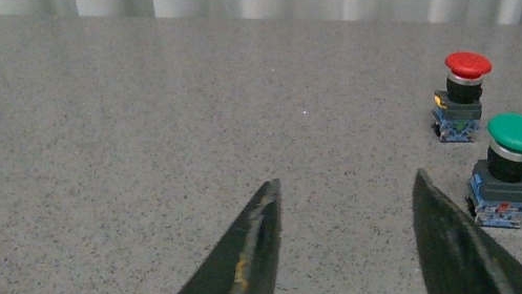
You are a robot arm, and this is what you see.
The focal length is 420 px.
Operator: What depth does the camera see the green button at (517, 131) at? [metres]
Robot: 0.264m.
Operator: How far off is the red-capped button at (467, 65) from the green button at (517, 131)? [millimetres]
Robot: 98mm.
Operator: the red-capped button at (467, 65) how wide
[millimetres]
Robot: 36mm.
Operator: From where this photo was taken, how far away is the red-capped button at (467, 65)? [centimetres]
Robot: 34.9cm.
